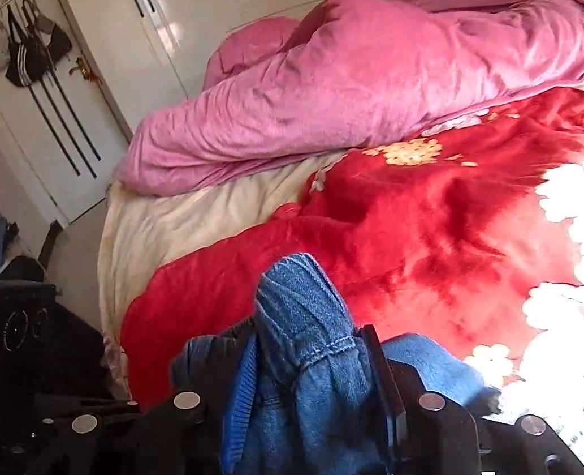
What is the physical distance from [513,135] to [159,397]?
1.593ft

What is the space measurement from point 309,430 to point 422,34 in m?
0.469

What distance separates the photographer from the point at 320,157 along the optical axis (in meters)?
0.502

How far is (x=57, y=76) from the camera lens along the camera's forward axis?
1907 mm

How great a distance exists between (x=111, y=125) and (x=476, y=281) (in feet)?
8.835

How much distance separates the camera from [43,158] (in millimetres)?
2116

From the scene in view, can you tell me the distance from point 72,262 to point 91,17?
1.563m

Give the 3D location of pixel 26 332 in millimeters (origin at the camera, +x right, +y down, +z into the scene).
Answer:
(-148, 50, 145)

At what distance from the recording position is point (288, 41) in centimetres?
52.7

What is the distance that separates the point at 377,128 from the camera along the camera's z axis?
440mm

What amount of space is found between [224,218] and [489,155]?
1.118 feet

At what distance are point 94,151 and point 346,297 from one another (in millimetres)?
2670

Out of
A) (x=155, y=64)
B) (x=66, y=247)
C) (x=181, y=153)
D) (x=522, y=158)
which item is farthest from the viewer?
(x=66, y=247)

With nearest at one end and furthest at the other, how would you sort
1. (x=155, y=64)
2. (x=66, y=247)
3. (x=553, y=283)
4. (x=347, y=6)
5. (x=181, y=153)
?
(x=553, y=283), (x=347, y=6), (x=181, y=153), (x=155, y=64), (x=66, y=247)

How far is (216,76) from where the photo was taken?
940 mm

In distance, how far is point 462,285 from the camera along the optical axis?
229 millimetres

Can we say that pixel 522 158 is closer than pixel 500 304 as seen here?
No

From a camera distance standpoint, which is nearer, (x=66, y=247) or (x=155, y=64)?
(x=155, y=64)

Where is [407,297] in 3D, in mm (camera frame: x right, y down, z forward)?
(86, 44, 246)

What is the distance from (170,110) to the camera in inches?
19.85

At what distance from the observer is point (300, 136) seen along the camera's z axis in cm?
44.4

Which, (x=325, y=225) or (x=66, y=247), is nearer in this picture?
(x=325, y=225)

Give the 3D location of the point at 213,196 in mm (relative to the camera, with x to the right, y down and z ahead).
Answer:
(-119, -62, 519)
